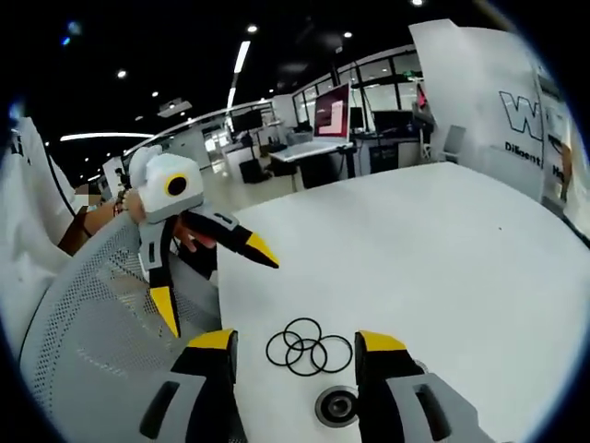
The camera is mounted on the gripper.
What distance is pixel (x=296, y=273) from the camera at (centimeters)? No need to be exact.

around 29 cm

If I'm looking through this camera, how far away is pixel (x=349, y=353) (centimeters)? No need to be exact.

around 17 cm

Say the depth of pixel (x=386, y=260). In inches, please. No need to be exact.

around 11 in

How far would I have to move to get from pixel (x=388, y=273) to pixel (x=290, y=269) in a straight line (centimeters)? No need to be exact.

around 15 cm

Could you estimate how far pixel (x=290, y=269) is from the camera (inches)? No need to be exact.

around 12 in

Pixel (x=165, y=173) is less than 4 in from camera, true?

no

